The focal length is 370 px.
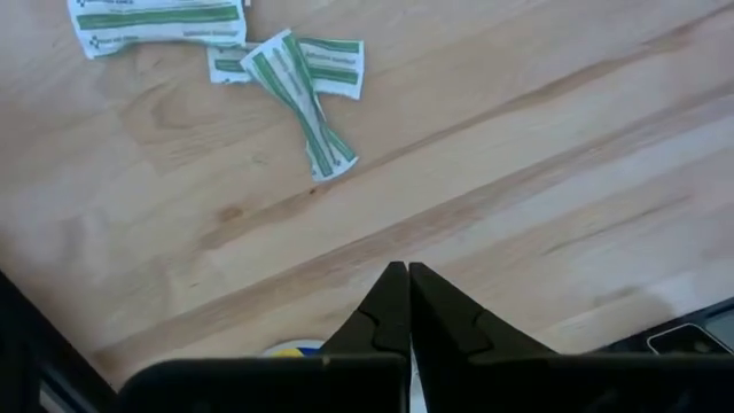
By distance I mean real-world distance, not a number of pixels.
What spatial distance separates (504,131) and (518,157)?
22 mm

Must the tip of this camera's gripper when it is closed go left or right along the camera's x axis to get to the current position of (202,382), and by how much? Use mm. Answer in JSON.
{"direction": "left", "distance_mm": 26}

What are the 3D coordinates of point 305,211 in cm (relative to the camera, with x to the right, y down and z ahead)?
(-4.3, 0.1, 25.1)

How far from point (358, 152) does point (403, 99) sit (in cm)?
4.3

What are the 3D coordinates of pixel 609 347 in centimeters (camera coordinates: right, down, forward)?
(20.7, 11.8, 31.8)

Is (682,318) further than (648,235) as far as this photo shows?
Yes

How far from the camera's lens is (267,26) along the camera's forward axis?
0.690 feet

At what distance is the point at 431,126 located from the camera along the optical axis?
239mm

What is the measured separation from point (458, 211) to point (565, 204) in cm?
7.9

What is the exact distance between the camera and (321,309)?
0.917 ft

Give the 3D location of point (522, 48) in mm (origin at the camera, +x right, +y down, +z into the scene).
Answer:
(94, -99, 227)

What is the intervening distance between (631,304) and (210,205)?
0.34 m

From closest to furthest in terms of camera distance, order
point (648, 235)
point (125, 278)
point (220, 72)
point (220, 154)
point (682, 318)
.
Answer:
1. point (220, 72)
2. point (220, 154)
3. point (125, 278)
4. point (648, 235)
5. point (682, 318)

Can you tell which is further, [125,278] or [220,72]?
[125,278]

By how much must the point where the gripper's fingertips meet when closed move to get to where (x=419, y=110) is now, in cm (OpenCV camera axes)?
(2.1, -8.2, 12.5)

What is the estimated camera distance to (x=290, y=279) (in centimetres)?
26.8

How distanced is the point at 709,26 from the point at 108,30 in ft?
1.16

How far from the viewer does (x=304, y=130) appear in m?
0.22

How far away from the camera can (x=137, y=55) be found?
209 millimetres

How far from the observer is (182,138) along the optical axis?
22.7 cm

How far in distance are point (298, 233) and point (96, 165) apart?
0.13 m

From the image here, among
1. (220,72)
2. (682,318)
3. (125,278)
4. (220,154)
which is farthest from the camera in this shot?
(682,318)

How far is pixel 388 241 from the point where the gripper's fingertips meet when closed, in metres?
0.15

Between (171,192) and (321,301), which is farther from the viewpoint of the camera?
(321,301)

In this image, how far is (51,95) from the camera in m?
0.21

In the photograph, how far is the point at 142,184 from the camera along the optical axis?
0.23m

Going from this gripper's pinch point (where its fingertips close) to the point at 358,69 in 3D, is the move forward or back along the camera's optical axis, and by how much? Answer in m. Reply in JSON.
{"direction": "forward", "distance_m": 0.109}
